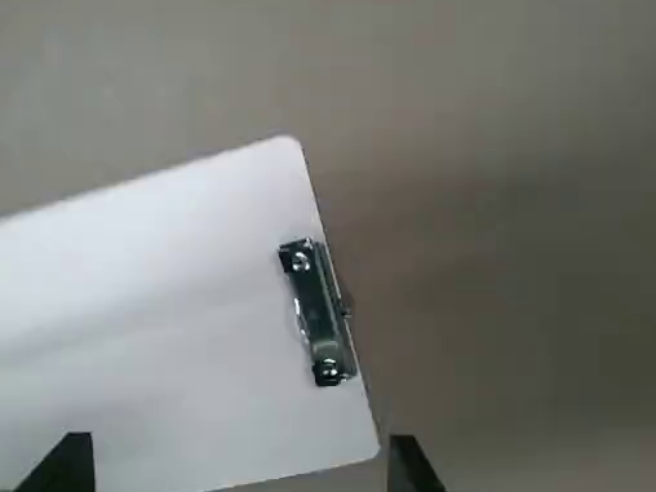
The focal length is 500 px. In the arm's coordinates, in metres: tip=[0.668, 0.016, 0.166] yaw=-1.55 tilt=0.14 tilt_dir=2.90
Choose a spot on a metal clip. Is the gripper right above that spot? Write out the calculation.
Metal clip: pixel (317, 311)
Going straight down, the gripper lands at: (271, 291)
Error right in the image ≈ 0.028 m
Error up in the image ≈ -0.010 m
Image right, in the arm's axes = (cos(yaw), sin(yaw)) = (cos(-1.55), sin(-1.55)) = (0.021, -1.000)
Image up, in the arm's axes = (-sin(yaw), cos(yaw)) = (1.000, 0.021)
Move = error right × image right + error up × image up = 0.028 × (0.021, -1.000) + (-0.010) × (1.000, 0.021) = (-0.009, -0.028) m
New position = tip + move = (0.668, 0.016) + (-0.009, -0.028) = (0.659, -0.012) m
Distance to move = √((-0.009)² + (-0.028)²) = 0.029 m
Lined up (within 0.02 m)? 0.029 ≥ 0.02, so no
